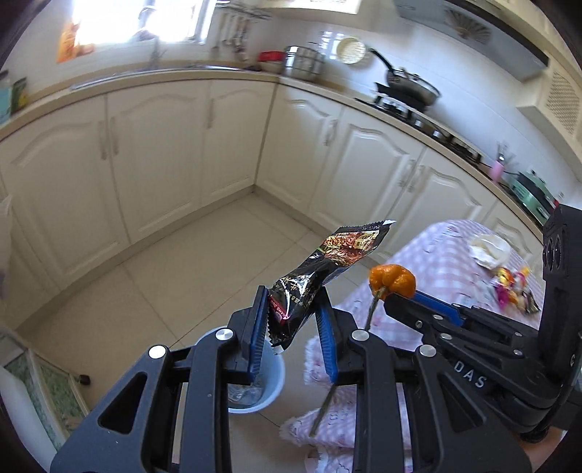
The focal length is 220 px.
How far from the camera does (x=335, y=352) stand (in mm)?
70

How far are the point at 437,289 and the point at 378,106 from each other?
102.3 centimetres

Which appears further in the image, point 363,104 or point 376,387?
point 363,104

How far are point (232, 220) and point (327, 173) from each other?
0.575m

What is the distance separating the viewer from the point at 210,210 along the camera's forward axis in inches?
47.89

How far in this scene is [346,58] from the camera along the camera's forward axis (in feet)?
3.731

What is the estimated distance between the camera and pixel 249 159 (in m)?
1.231

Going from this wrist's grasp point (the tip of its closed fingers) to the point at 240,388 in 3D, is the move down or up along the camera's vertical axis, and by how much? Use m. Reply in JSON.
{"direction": "down", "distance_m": 0.461}

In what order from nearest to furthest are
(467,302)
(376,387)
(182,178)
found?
(376,387) → (467,302) → (182,178)

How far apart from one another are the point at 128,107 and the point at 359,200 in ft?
3.484

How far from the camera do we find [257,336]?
0.265ft

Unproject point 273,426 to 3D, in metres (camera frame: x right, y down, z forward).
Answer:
(-0.058, 0.637, 0.556)

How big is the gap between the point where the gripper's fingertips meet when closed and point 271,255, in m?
1.004

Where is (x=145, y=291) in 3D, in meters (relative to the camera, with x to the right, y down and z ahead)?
(-0.613, 0.229, 0.783)

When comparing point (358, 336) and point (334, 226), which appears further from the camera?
point (334, 226)

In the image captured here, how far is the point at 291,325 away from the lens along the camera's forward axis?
0.314 ft

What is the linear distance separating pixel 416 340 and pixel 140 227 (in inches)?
40.88

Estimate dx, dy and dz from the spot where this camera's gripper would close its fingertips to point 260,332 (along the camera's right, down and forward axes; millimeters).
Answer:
(-12, 4, -46)

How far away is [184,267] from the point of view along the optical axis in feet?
3.060

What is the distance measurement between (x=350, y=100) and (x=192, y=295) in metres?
1.081

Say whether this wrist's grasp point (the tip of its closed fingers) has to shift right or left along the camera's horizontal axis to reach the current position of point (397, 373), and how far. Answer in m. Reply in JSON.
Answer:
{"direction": "right", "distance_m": 0.038}

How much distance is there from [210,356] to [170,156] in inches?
36.27

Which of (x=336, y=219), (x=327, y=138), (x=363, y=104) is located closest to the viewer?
(x=363, y=104)

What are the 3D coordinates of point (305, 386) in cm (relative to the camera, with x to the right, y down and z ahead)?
(5.2, 54.6, 68.9)

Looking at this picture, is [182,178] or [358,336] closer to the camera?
[358,336]

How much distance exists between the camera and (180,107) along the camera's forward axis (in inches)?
26.30

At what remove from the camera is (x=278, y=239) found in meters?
1.221
